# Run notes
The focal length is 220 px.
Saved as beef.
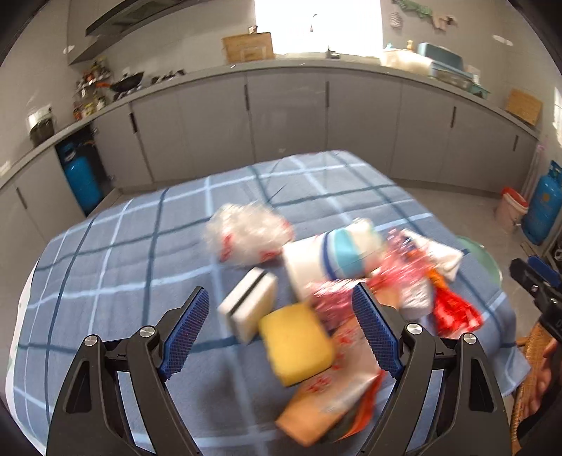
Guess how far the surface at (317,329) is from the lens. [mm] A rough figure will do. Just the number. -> 174
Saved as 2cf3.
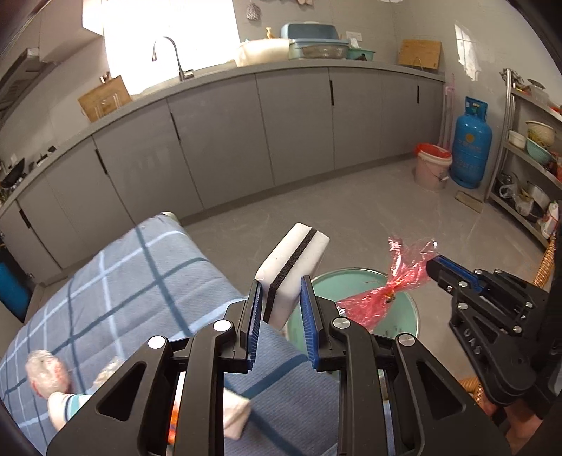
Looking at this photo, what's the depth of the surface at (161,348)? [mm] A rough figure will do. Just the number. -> 56
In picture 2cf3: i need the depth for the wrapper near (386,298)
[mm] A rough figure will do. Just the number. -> 169
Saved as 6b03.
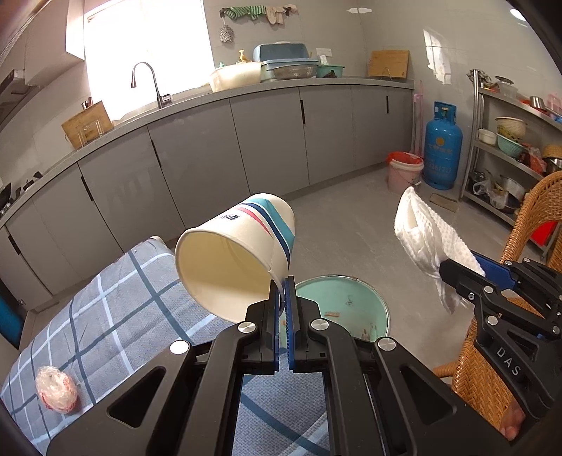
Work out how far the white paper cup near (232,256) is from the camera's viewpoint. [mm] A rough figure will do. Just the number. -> 153
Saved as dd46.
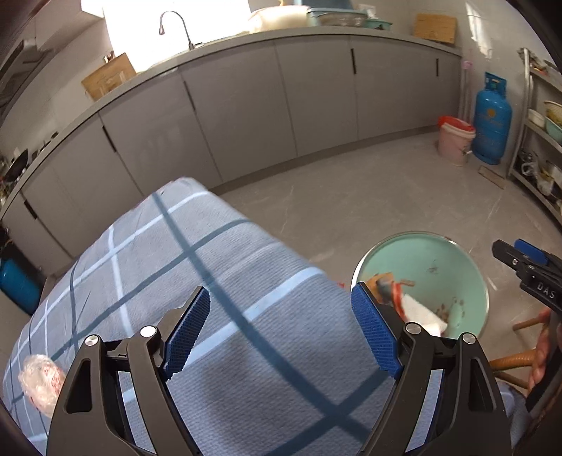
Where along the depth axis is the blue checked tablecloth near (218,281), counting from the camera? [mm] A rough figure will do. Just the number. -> 192
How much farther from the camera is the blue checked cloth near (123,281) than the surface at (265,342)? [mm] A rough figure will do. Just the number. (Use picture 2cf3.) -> 84
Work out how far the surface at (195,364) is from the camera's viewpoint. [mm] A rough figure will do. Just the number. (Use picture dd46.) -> 139
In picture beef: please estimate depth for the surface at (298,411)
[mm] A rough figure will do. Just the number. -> 125
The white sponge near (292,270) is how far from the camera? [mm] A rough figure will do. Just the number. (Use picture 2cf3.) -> 123
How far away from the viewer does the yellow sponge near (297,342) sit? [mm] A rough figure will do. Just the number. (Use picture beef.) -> 166
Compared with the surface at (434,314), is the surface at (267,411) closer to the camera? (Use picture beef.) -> Yes.
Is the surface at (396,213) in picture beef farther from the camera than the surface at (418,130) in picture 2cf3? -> No.
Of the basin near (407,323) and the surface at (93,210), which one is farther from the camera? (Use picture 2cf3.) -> surface at (93,210)
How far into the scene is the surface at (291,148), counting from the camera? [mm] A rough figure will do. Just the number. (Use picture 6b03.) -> 1214
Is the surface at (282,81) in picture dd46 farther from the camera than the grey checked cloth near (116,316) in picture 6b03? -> Yes.
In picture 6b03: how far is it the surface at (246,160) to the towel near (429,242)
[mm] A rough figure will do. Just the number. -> 1118
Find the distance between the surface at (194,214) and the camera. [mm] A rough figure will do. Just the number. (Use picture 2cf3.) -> 1168
